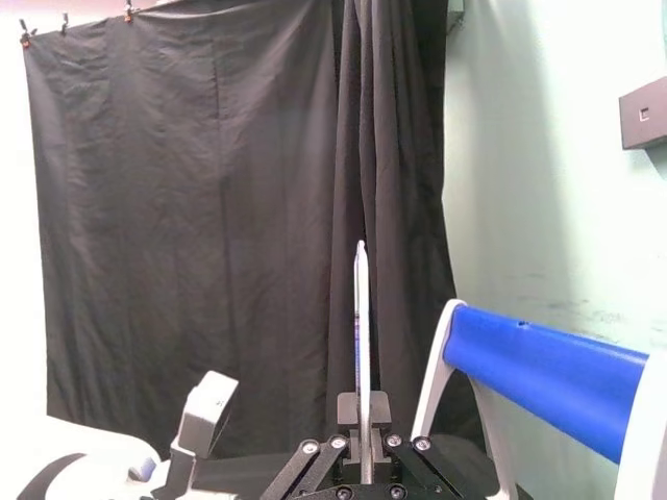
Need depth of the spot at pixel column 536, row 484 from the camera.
~0.964 meters

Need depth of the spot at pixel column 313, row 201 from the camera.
~1.156 meters

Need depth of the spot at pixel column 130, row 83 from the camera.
~1.318 meters

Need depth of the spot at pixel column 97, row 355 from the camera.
~1.338 meters

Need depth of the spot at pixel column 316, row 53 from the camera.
~1.205 meters

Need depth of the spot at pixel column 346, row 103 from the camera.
~1.051 meters

